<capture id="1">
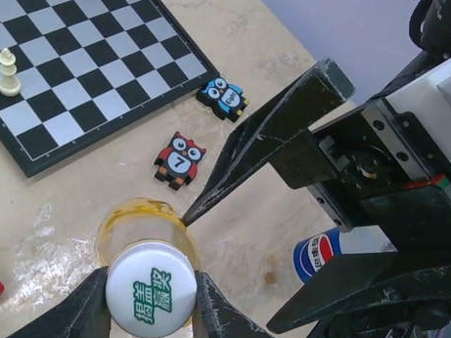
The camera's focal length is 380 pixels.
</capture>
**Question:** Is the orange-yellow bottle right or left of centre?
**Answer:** left

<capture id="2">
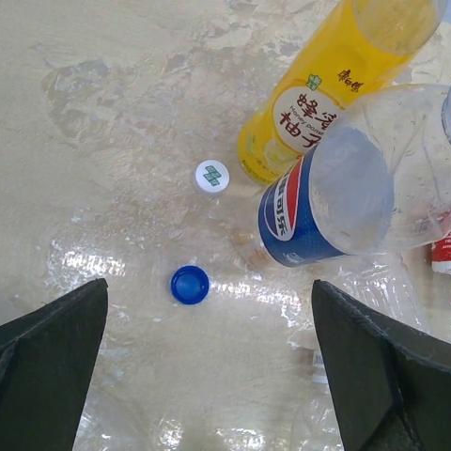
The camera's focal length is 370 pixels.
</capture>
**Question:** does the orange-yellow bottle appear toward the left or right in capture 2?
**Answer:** right

